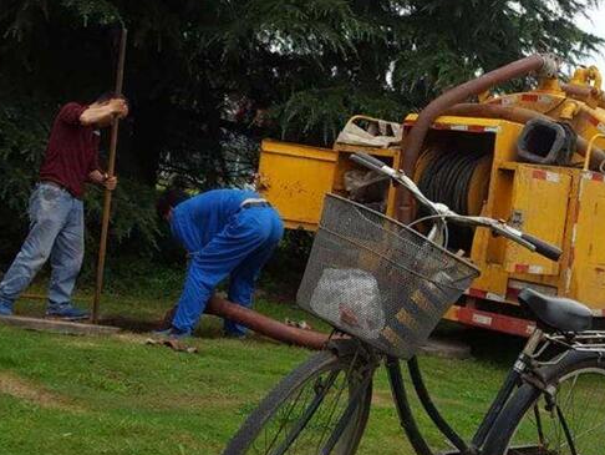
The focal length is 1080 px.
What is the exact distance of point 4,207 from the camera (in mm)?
11488

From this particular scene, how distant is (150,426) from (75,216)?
355cm

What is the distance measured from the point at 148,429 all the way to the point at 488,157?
534 centimetres

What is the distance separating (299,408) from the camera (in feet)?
11.4

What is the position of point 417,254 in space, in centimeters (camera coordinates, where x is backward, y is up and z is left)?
(-343, -9, -37)

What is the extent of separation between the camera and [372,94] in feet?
42.2

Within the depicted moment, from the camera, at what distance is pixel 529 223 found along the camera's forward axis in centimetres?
906

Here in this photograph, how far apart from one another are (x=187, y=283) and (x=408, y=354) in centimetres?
502

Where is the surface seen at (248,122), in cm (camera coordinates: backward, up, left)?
(-1408, 136, 70)

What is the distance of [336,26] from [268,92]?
1509 mm

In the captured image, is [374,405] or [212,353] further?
[212,353]

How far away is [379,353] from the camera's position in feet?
11.7

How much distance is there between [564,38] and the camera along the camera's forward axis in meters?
13.9

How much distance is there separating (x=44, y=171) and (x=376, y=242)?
17.9ft

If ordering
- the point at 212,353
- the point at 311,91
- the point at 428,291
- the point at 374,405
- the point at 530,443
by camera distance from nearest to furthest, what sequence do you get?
the point at 428,291, the point at 530,443, the point at 374,405, the point at 212,353, the point at 311,91

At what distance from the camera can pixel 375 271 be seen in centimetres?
346

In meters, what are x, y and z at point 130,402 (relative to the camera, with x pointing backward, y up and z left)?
(-6.18, -0.99, 0.97)

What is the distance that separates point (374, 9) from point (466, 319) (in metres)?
5.47

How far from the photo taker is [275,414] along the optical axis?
11.0 feet

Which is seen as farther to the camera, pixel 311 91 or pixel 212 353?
pixel 311 91

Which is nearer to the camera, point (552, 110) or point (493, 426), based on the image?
point (493, 426)

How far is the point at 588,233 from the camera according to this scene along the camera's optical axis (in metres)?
9.13

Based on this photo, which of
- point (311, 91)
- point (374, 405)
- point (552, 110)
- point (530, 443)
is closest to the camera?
point (530, 443)
